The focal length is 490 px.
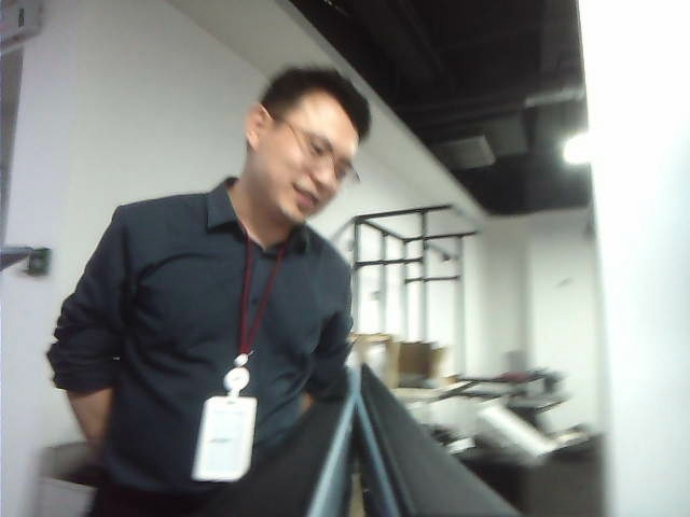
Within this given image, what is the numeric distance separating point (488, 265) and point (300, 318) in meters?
4.468

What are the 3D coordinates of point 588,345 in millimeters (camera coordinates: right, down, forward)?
(2152, 785, 4527)

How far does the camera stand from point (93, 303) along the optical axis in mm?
683

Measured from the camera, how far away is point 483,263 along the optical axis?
16.478 feet

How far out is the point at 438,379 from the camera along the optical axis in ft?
10.386

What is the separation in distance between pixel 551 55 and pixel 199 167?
2293 mm

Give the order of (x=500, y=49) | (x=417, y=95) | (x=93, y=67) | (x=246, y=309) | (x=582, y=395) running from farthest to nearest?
(x=582, y=395), (x=417, y=95), (x=500, y=49), (x=93, y=67), (x=246, y=309)

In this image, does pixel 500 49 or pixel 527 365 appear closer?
pixel 500 49

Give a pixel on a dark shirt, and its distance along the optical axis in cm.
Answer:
(217, 345), 72.4 cm

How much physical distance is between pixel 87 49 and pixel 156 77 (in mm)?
290

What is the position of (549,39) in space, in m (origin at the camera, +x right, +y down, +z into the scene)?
(1.162, -1.319, 2.932)

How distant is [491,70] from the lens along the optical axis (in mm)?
3437

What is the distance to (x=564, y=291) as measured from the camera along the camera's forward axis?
4684 mm

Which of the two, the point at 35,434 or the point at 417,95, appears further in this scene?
the point at 417,95

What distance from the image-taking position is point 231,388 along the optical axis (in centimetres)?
73.5

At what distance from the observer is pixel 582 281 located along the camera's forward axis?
4.625 metres

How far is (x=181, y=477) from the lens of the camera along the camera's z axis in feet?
2.372

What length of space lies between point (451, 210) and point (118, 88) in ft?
10.090
